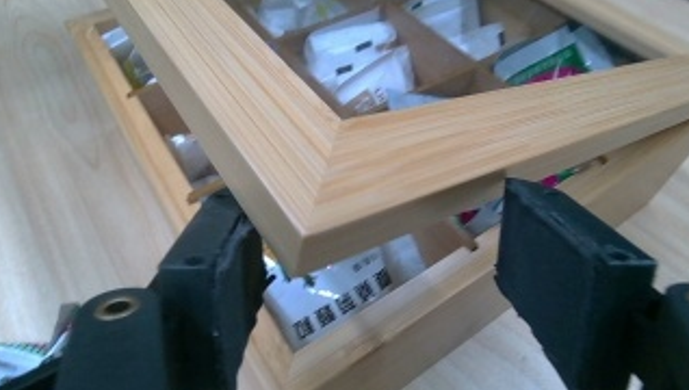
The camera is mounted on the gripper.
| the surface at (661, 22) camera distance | 380 mm |
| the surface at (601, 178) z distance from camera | 178 mm |
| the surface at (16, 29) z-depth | 363 mm |
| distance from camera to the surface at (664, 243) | 246 mm |
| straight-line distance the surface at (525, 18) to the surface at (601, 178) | 126 mm |
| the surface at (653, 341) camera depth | 68 mm |
